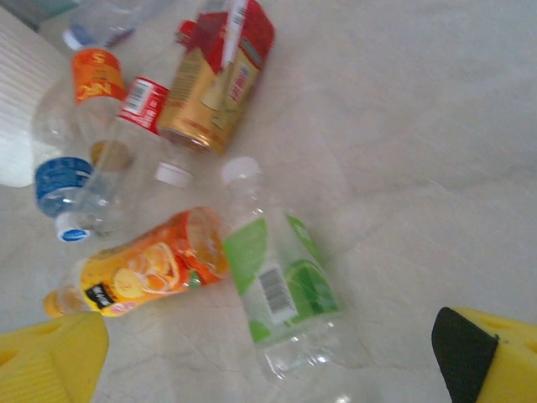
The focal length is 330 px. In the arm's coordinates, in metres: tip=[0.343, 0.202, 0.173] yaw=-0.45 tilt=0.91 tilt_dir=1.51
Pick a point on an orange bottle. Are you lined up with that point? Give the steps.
Orange bottle: at (176, 258)
Where the gripper would land, going straight down: (371, 325)
Gap right in the picture ≈ -0.123 m
Gap up in the picture ≈ 0.048 m
Picture right, in the arm's axes = (cos(yaw), sin(yaw)) = (cos(-0.45), sin(-0.45)) = (0.900, -0.435)
Picture up, in the arm's axes = (-sin(yaw), cos(yaw)) = (0.435, 0.900)
Move = gap right * picture right + gap up * picture up = -0.123 * (0.900, -0.435) + 0.048 * (0.435, 0.900) = (-0.090, 0.097) m
Target = tip + move = (0.343, 0.202) + (-0.090, 0.097) = (0.253, 0.299) m
Distance to move = sqrt((-0.090)^2 + 0.097^2) = 0.132 m
Lined up (within 0.02 m)? 0.132 >= 0.02, so no
